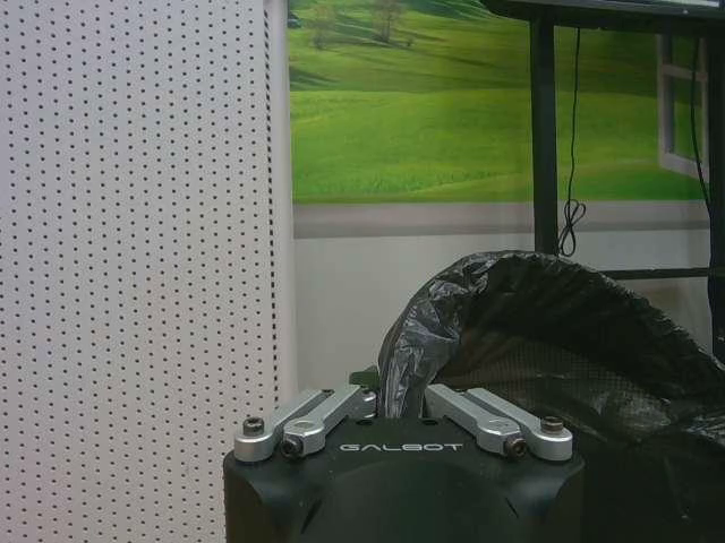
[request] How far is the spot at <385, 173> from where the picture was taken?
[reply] 114.6 centimeters
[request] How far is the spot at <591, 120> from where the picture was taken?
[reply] 122.8 centimeters
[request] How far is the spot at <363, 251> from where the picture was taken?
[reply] 114.1 centimeters
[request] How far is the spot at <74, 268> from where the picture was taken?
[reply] 55.1 centimeters
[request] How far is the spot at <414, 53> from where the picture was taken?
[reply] 115.2 centimeters
